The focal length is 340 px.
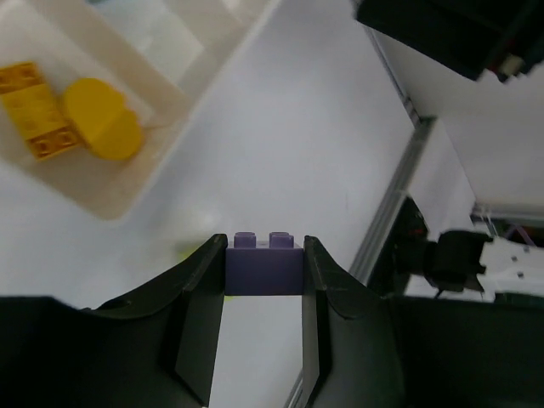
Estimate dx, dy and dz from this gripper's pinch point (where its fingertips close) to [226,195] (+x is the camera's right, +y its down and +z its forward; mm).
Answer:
(-43, -30, 214)

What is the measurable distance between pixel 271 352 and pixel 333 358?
0.397m

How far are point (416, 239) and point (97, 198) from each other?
490 millimetres

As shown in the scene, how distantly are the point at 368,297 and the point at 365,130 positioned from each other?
475 millimetres

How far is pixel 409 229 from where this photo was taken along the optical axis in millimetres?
597

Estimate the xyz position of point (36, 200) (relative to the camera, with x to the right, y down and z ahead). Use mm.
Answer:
(-181, -5, 254)

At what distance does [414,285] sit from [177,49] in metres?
0.564

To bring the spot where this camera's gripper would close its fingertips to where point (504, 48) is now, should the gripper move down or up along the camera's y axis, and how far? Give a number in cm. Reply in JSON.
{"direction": "up", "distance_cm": 9.7}

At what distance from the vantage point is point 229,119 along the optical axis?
0.361 m

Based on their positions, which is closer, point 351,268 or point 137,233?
point 137,233

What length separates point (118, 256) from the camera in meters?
0.295

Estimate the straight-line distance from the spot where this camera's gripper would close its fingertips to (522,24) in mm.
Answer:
164

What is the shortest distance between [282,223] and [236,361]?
0.561 ft

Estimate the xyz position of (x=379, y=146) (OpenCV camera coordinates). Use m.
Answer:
(0.176, -0.099, 0.545)

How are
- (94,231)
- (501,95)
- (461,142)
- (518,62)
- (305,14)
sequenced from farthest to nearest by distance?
(461,142), (501,95), (305,14), (94,231), (518,62)

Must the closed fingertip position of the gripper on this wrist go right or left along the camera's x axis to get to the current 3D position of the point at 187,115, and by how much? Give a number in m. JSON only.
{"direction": "left", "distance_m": 0.054}

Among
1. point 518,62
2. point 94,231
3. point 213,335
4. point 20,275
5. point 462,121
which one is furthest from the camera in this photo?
point 462,121

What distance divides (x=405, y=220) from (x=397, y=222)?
0.076 ft

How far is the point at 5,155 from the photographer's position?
238 millimetres

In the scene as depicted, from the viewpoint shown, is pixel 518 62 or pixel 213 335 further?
pixel 518 62

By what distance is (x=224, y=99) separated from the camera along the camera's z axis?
356 mm

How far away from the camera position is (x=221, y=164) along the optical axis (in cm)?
35.7

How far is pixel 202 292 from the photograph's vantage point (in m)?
0.100

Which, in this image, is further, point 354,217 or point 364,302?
point 354,217

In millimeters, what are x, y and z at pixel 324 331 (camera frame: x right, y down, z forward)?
(10, 24, 65)

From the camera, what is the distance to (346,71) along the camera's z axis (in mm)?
482

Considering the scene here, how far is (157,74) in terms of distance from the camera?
243 mm
